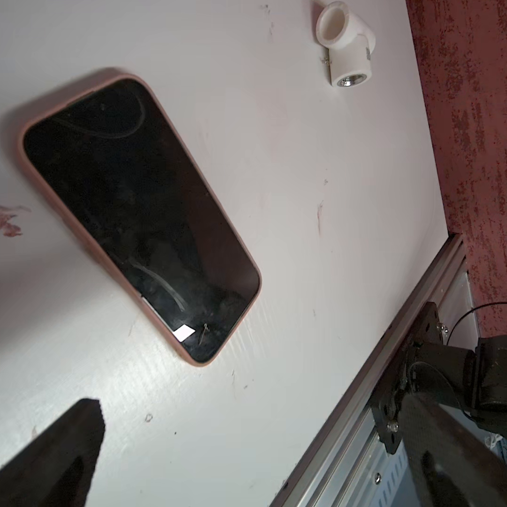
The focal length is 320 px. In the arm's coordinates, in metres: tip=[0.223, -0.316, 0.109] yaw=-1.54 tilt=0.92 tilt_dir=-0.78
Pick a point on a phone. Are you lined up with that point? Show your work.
Phone: at (103, 155)
Spot straight below the gripper: (125, 350)
Error right in the image: about -0.018 m
Error up in the image: about 0.093 m
Image right, in the arm's axes = (cos(yaw), sin(yaw)) = (cos(-1.54), sin(-1.54)) = (0.031, -1.000)
Image up, in the arm's axes = (-sin(yaw), cos(yaw)) = (1.000, 0.031)
Move = error right * image right + error up * image up = -0.018 * (0.031, -1.000) + 0.093 * (1.000, 0.031) = (0.092, 0.021) m
Target = tip + move = (0.223, -0.316) + (0.092, 0.021) = (0.315, -0.295) m
Length of the move = sqrt(0.092^2 + 0.021^2) = 0.094 m
Lined up (within 0.02 m)? 0.094 >= 0.02, so no
